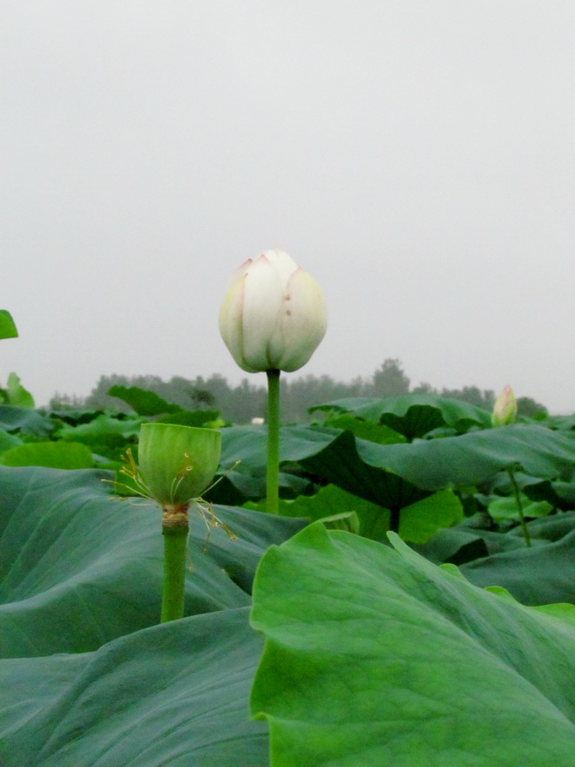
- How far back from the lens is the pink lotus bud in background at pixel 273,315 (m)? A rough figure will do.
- 1.19m
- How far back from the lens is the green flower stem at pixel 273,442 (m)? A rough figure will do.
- 1.18m
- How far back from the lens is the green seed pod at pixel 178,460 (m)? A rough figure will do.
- 0.83m
